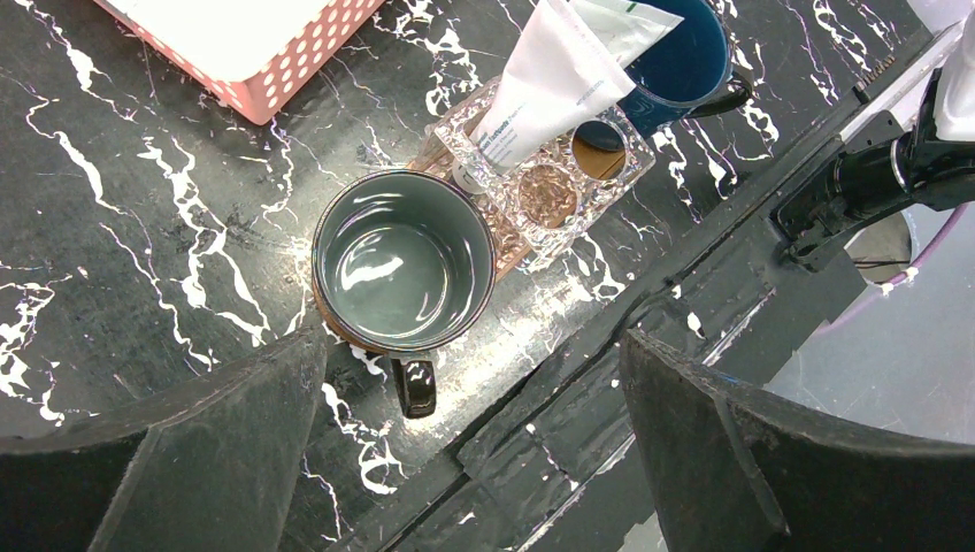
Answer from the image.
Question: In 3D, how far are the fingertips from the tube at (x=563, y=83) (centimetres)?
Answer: Distance is 11.8 cm.

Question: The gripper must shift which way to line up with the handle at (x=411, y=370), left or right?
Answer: Hmm, left.

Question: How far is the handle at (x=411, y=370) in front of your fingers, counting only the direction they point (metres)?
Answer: Roughly 0.041 m.

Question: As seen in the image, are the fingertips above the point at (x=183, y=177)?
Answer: No.

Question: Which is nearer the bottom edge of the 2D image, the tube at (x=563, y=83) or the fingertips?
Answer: The fingertips are closer to the bottom edge than the tube at (x=563, y=83).

